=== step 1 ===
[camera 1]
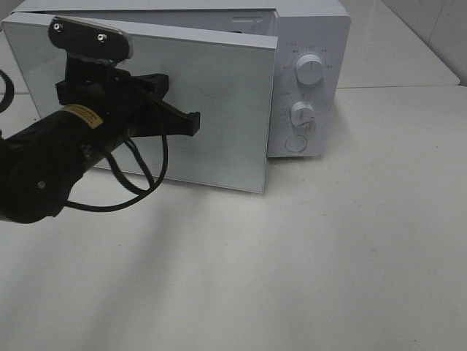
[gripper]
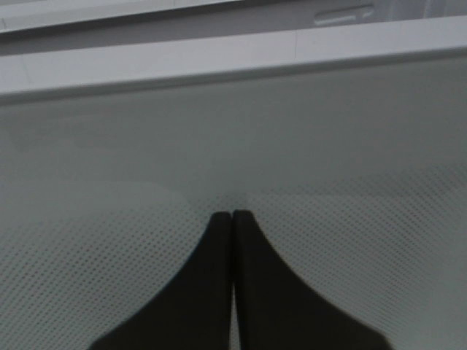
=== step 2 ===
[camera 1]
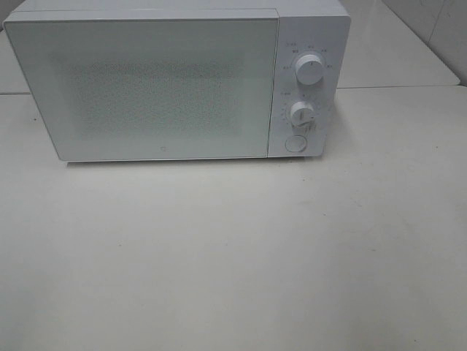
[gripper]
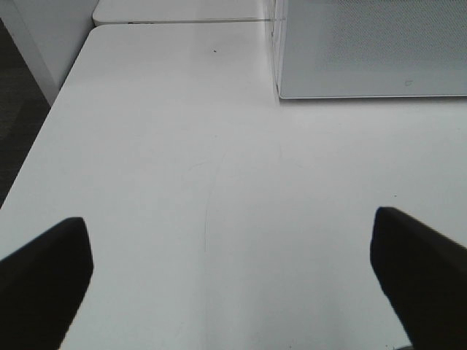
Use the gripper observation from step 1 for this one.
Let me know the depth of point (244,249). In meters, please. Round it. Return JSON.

{"result_m": 0.09}

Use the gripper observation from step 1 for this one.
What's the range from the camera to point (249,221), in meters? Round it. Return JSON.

{"result_m": 0.11}

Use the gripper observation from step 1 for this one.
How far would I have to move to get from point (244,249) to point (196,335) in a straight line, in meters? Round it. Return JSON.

{"result_m": 0.03}

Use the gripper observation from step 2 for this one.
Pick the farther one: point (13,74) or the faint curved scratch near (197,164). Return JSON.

{"result": "point (13,74)"}

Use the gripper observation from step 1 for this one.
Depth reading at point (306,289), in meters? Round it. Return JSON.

{"result_m": 0.07}

